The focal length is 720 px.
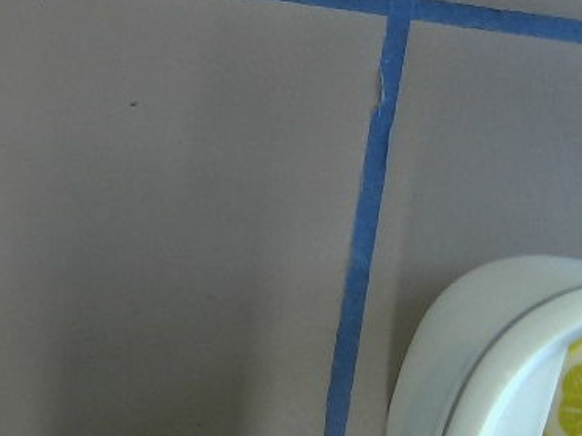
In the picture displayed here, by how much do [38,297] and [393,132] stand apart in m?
0.17

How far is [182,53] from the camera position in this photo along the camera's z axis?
0.32 meters

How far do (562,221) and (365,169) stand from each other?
0.09 metres

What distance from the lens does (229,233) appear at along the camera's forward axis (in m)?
0.32

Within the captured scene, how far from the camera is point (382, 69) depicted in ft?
1.04

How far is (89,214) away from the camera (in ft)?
1.06

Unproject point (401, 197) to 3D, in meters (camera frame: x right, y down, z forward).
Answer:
(0.049, -0.009, 0.319)

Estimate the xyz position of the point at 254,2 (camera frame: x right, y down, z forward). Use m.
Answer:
(-0.016, -0.096, 0.316)

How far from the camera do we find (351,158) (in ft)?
1.04

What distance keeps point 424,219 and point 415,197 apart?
1.0 centimetres

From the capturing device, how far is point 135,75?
320 mm

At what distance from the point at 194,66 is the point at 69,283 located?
4.42 inches

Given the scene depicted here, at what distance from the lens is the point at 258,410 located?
0.33m

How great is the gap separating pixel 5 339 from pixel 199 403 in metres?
0.09

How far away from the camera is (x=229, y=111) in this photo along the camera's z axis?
0.32 metres

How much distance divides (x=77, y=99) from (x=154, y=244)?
74 millimetres

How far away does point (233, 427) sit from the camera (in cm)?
32.7

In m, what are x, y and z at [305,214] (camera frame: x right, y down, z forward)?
(0.007, -0.001, 0.321)
